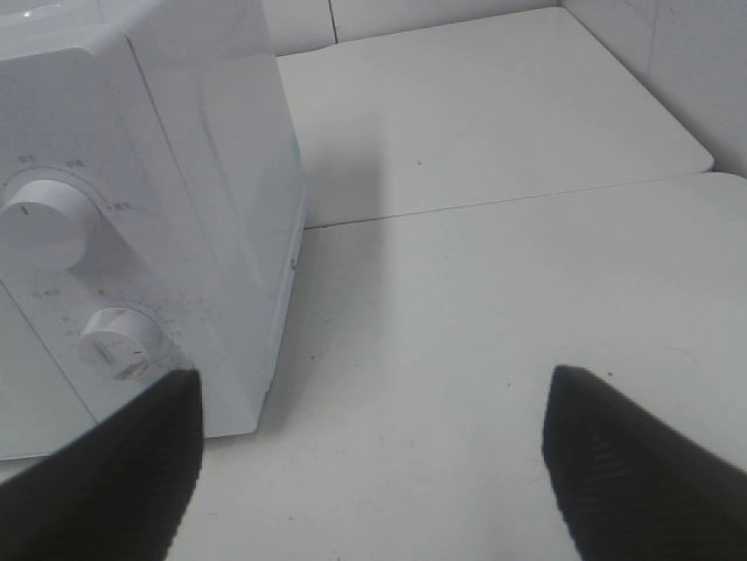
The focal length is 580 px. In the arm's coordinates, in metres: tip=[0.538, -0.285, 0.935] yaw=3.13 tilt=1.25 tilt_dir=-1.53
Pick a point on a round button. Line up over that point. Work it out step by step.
Round button: at (48, 221)
Going straight down, the gripper lands: below the picture
Gap right in the picture ≈ -0.140 m
Gap up in the picture ≈ 0.130 m
Picture right, in the arm's axes = (cos(yaw), sin(yaw)) = (cos(3.13), sin(3.13)) = (-1.000, 0.012)
Picture up, in the arm's axes = (-sin(yaw), cos(yaw)) = (-0.012, -1.000)
Move = gap right × picture right + gap up × picture up = -0.140 × (-1.000, 0.012) + 0.130 × (-0.012, -1.000) = (0.138, -0.132) m
New position = tip + move = (0.538, -0.285) + (0.138, -0.132) = (0.676, -0.417) m
Length of the move = √(0.138² + (-0.132)²) = 0.191 m
Lined up to begin with (within 0.02 m)? 0.191 ≥ 0.02, so no
